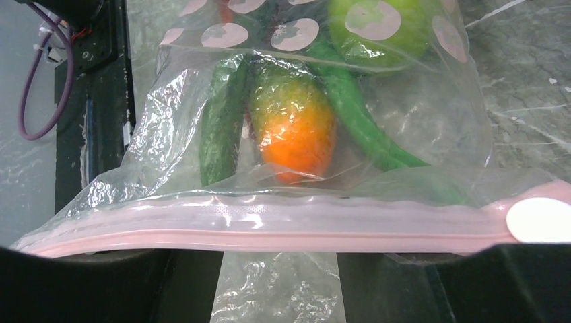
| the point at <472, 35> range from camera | 228 millimeters |
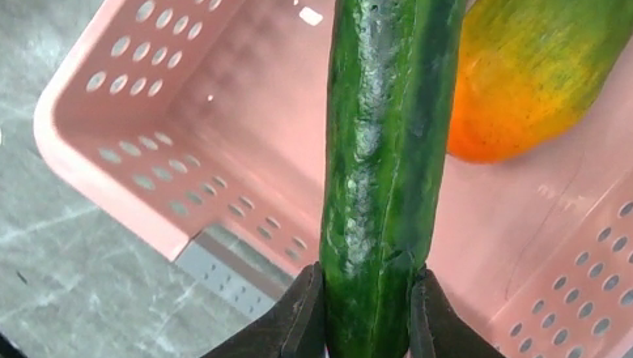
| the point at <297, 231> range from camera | 267 millimeters |
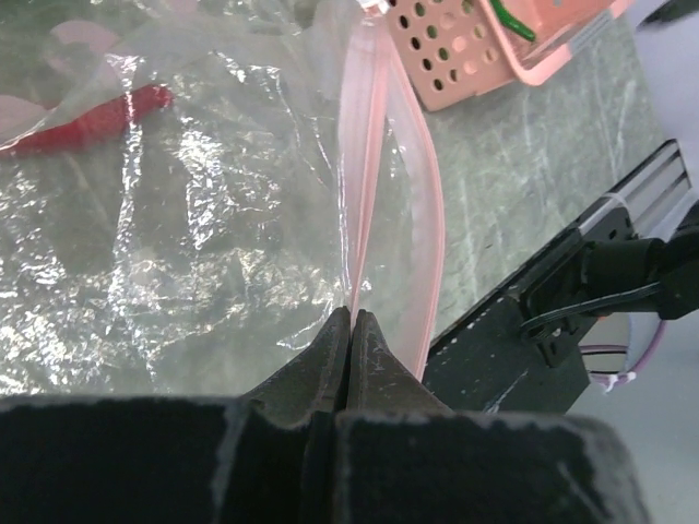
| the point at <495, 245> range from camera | 363 millimeters |
